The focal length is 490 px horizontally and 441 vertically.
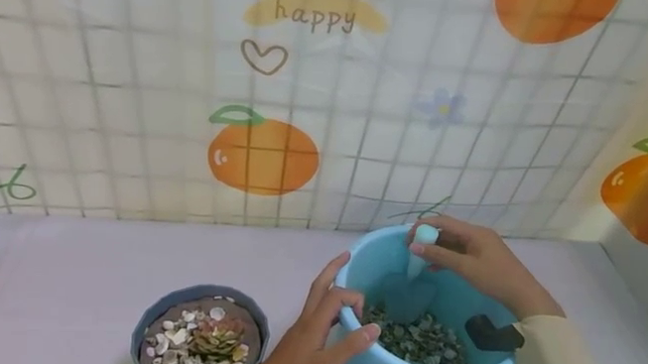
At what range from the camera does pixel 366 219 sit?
81.1 cm

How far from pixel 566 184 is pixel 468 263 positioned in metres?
0.357

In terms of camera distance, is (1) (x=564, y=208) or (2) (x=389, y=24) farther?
(1) (x=564, y=208)

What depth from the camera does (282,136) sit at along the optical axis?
26.51 inches

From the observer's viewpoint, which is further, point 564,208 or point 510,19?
point 564,208

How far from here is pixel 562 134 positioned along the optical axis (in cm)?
68.8

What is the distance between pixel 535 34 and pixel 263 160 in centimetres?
40.1

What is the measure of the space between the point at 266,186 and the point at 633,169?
22.42 inches

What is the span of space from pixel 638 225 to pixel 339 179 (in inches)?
19.10

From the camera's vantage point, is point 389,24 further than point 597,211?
No

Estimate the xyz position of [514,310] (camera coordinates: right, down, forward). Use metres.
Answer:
(0.183, 0.136, 0.483)

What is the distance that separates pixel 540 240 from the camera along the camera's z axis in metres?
0.899

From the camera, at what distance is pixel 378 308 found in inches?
27.06

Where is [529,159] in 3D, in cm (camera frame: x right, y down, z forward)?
(30.2, -3.6, 71.4)

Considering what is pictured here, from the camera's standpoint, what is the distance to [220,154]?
27.53 inches

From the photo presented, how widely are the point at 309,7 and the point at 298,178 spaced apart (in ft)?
0.974

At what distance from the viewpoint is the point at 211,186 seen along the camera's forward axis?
752 mm

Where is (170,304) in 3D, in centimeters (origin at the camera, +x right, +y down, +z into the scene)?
(-17.3, 15.2, 57.6)

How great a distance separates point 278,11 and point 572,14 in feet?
1.110

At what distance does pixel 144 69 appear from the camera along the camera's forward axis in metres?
0.607

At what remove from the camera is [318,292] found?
0.526 m
